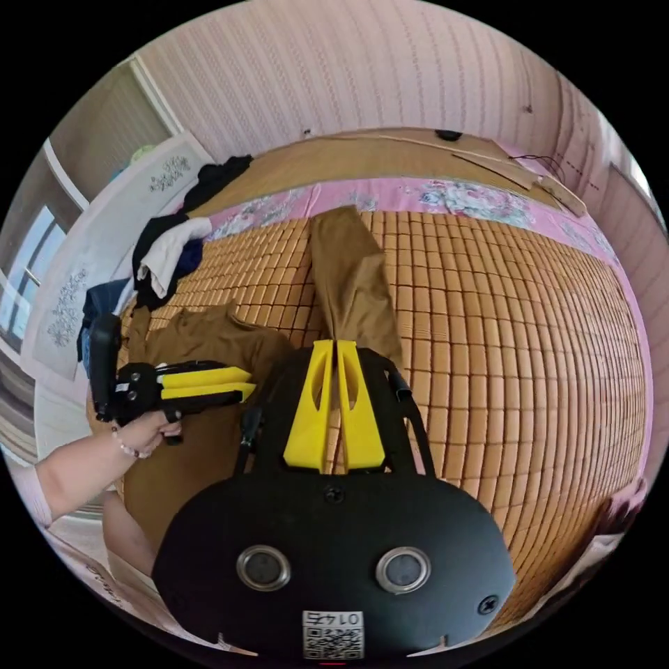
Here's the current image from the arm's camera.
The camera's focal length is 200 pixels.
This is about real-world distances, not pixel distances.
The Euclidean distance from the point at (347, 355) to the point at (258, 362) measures 0.205 m.
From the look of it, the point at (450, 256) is 0.268 m from the camera.
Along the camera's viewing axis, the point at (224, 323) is 0.323 m out.
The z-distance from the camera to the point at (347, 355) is 0.104 m.
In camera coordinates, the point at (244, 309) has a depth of 0.320 m.
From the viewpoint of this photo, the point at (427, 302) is 0.247 m away.
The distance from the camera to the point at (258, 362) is 0.270 m.
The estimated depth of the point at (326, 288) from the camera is 0.277 m.
